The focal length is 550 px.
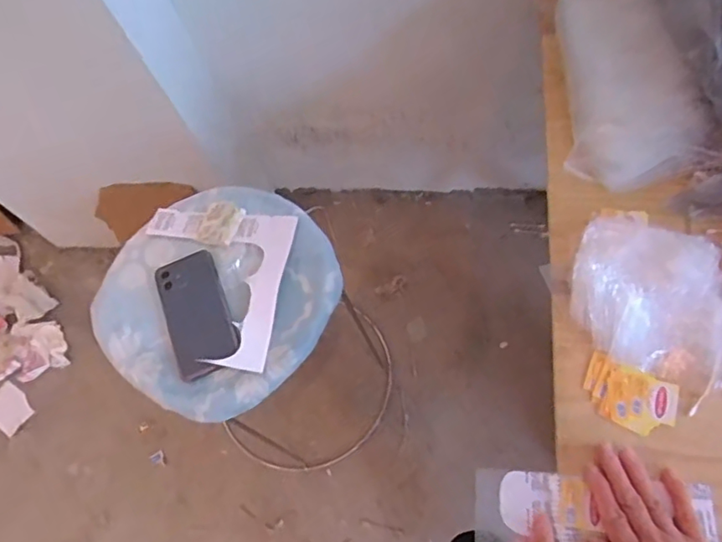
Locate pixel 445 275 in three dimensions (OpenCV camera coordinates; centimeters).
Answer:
(18.1, 1.0, 117.1)

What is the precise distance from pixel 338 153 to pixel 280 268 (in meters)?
0.512

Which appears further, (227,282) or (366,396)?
(366,396)

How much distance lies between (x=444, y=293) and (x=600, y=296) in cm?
64.4

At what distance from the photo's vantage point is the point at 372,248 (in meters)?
1.204

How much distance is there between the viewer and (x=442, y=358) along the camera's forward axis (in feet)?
3.552

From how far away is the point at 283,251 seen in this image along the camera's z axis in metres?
0.726

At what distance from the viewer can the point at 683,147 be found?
0.552 metres

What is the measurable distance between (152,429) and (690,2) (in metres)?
1.086

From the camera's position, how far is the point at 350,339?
1.090 metres

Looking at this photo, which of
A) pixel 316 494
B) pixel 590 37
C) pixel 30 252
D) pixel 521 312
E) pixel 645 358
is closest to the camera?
pixel 645 358

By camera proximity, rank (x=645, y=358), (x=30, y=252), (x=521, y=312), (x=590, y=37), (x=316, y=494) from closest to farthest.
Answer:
(x=645, y=358)
(x=590, y=37)
(x=316, y=494)
(x=521, y=312)
(x=30, y=252)

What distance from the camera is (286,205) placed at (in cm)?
75.5

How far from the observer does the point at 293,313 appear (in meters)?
0.683

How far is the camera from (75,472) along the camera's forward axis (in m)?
1.084

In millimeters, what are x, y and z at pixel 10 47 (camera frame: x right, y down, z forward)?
(-542, -346, 917)

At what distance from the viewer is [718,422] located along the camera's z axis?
0.469 meters

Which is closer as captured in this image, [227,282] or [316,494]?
[227,282]

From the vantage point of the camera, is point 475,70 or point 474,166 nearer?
point 475,70

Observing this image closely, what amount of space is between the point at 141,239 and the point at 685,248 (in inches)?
25.71

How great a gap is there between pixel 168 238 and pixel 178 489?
53.9cm

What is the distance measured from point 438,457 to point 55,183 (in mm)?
892

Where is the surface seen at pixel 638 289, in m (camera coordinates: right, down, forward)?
(0.265, 0.018, 0.509)
